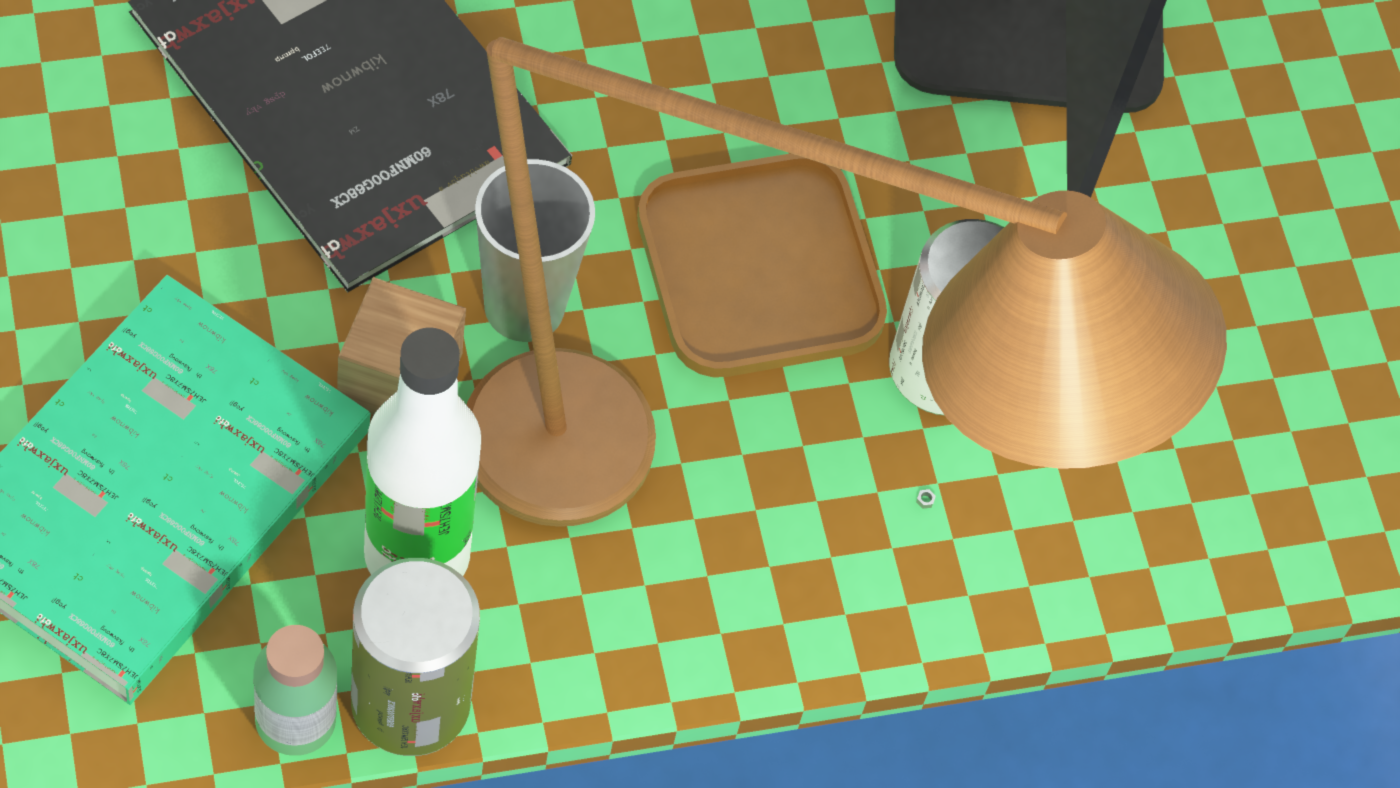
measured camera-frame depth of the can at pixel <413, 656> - 1.75 metres
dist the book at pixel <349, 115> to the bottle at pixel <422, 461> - 0.34 metres
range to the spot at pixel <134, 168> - 2.01 metres
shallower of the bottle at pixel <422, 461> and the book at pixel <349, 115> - the bottle
